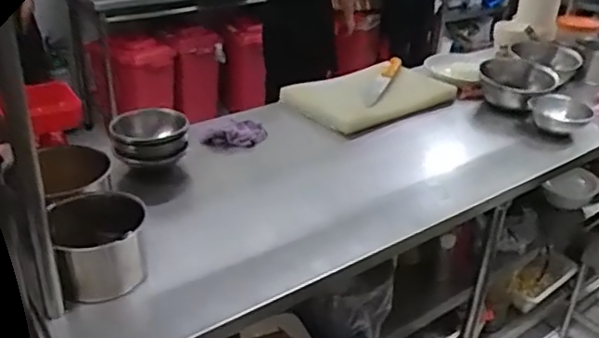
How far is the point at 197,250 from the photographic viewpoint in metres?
1.186

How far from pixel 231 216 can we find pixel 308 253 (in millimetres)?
236

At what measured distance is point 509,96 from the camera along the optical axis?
1720 mm

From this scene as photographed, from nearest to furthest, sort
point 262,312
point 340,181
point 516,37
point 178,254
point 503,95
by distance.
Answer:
point 262,312 → point 178,254 → point 340,181 → point 503,95 → point 516,37

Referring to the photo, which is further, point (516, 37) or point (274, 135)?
point (516, 37)

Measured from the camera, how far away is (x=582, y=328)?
2171 millimetres

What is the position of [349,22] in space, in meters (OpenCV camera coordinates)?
(0.243, -0.715, 2.863)

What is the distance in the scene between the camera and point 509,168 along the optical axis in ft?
4.590

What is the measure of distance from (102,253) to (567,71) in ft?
5.119

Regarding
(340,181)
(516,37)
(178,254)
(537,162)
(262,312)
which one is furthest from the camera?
(516,37)

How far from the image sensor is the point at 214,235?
1212 millimetres

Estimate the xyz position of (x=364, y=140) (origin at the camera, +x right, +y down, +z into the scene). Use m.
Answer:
(0.171, -0.074, 1.530)

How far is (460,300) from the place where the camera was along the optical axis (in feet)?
4.980

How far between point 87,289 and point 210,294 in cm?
20.0

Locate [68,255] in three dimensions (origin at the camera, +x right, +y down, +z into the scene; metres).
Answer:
(-0.363, 0.136, 0.916)

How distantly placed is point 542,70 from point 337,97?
65.1cm

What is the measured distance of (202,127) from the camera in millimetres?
1532

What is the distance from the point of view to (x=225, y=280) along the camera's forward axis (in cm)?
101.6

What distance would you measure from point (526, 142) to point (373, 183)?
21.02 inches

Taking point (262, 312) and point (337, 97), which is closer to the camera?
point (262, 312)

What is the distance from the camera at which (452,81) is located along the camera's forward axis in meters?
1.840

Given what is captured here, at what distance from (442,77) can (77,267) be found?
4.209ft

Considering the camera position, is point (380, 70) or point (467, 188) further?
point (380, 70)
